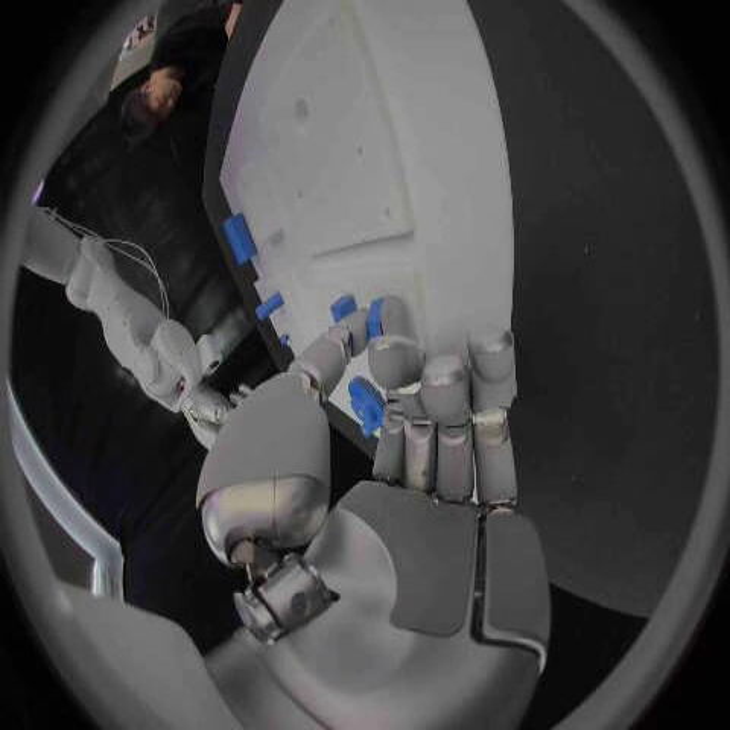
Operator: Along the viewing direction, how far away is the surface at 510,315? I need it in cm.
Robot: 8.7
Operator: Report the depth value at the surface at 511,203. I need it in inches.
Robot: 2.4
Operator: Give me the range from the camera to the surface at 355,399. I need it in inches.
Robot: 9.2
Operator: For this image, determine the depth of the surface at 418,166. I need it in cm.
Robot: 7.8
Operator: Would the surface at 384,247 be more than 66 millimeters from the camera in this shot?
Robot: yes
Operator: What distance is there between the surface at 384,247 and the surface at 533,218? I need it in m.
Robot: 0.083
